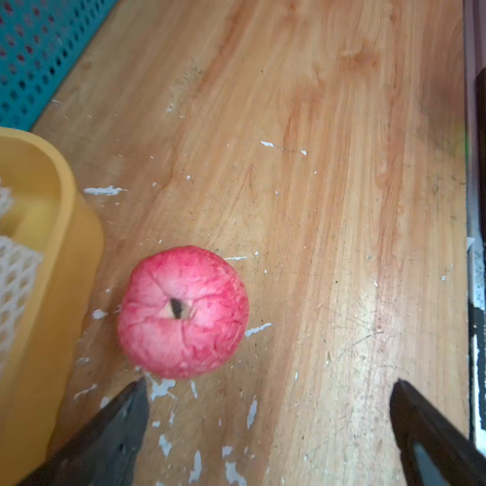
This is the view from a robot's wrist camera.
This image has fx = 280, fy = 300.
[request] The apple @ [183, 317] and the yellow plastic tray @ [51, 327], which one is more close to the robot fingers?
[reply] the apple
